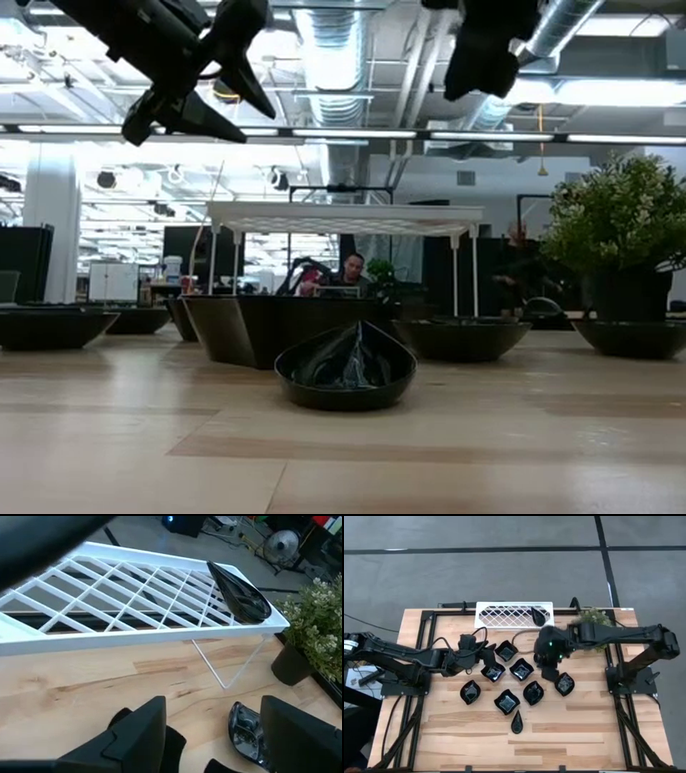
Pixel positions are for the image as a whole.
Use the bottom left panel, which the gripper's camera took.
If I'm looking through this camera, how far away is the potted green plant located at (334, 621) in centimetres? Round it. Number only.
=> 43
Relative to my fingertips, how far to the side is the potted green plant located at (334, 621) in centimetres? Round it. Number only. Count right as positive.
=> 23
